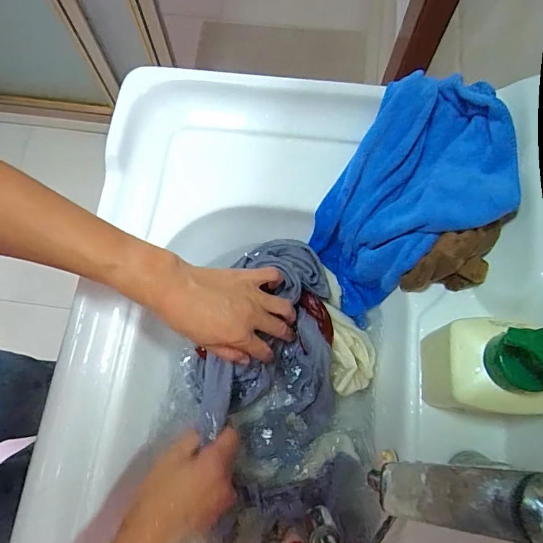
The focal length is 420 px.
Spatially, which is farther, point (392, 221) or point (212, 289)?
point (392, 221)

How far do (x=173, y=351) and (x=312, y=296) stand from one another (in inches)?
7.01

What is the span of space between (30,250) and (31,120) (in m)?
1.32

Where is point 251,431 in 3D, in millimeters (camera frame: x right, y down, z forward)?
(-23, 186, 484)

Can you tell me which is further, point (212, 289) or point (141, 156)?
point (141, 156)

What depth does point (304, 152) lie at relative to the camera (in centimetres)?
50.2

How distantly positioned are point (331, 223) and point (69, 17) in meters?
0.98

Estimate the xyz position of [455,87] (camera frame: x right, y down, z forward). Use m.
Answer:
(0.201, -0.201, 0.455)

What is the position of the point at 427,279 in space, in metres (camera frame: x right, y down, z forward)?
(0.164, 0.009, 0.437)

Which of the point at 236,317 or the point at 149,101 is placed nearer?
the point at 236,317

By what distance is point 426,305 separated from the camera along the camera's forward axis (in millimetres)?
454

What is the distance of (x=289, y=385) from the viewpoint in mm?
488

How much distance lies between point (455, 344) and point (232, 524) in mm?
307

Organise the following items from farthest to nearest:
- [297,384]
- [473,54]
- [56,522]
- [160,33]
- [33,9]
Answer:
1. [160,33]
2. [33,9]
3. [473,54]
4. [297,384]
5. [56,522]

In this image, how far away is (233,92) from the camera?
494 millimetres

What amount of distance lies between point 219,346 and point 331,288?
0.17 meters

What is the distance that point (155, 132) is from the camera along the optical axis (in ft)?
1.64

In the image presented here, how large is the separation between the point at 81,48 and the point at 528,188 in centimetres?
115.4

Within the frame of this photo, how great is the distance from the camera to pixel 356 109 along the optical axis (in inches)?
19.13

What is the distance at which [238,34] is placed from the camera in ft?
5.09

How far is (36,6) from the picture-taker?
1.01m

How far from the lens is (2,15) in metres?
1.02

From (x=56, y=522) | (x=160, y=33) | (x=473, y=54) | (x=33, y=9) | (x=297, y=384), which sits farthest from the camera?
(x=160, y=33)
